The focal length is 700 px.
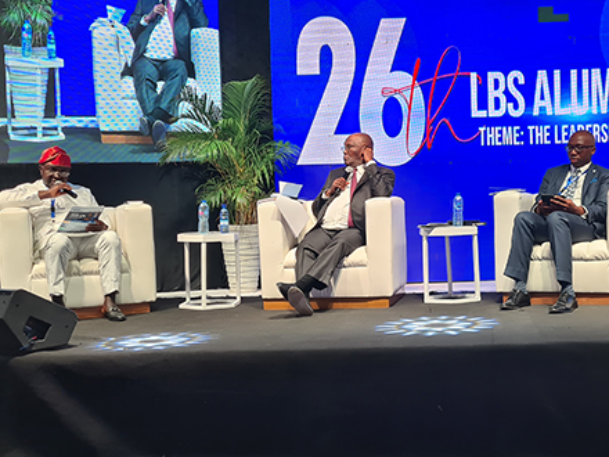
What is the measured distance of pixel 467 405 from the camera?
2.75 metres

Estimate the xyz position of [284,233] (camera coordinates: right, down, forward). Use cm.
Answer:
(-13, 3, 462)

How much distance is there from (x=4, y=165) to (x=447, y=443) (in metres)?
4.39

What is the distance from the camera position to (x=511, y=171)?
5.57 meters

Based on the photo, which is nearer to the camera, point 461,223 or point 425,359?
point 425,359

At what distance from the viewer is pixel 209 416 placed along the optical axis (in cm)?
290

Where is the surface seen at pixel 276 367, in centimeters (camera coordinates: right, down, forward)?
(-12, 58, 295)

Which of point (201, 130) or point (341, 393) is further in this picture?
point (201, 130)

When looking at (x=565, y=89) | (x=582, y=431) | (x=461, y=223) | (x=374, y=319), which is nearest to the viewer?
(x=582, y=431)

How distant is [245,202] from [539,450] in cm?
325

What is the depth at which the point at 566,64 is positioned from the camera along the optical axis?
5440mm

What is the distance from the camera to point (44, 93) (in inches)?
227

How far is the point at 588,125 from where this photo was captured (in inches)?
214

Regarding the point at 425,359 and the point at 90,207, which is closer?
the point at 425,359

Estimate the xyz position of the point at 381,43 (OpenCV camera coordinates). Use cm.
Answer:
(63, -151, 568)

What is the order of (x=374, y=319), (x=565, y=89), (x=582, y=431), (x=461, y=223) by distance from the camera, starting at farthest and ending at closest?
(x=565, y=89), (x=461, y=223), (x=374, y=319), (x=582, y=431)

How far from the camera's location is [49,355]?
3.20 metres

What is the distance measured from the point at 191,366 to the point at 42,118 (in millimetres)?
3518

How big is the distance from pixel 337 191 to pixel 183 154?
1454 mm

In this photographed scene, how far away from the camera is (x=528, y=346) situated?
2.82m

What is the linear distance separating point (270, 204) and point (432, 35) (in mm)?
2125

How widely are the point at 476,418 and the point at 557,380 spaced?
0.36 m

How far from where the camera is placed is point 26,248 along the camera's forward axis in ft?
14.7
